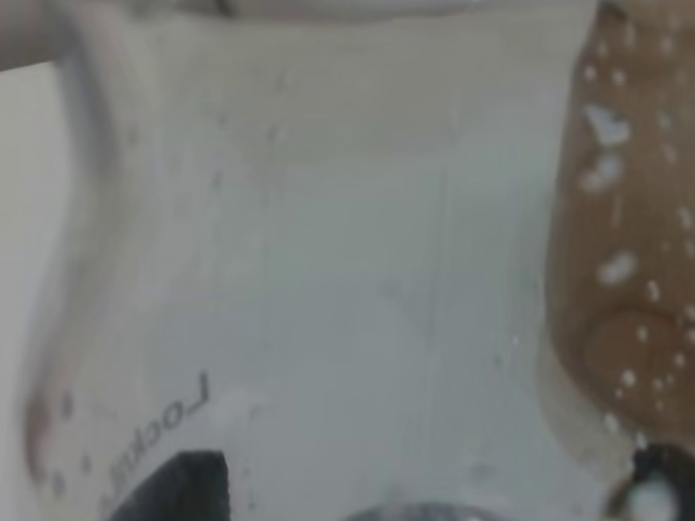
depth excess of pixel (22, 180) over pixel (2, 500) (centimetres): 7.5
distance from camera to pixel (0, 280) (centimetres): 21.0
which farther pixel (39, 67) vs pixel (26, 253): pixel (39, 67)
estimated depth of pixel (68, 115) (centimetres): 26.7
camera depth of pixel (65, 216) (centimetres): 23.4
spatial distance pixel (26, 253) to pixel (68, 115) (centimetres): 6.5
